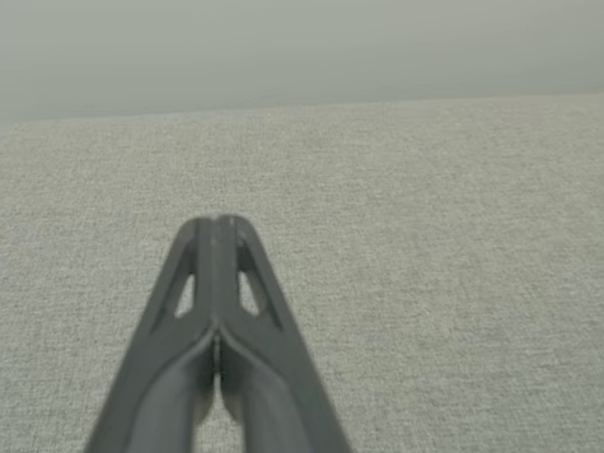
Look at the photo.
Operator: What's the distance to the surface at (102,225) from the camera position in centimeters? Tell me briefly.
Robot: The depth is 31 centimeters.
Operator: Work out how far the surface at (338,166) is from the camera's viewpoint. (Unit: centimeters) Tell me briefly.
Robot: It's 37 centimeters away.
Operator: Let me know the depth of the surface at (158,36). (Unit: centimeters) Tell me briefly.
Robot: The depth is 59 centimeters.
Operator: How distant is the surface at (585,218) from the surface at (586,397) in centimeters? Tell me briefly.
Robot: roughly 12 centimeters
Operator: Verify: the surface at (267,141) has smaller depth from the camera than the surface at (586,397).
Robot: no
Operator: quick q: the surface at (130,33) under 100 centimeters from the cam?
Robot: yes
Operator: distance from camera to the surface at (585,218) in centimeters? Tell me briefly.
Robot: I'd estimate 33 centimeters.
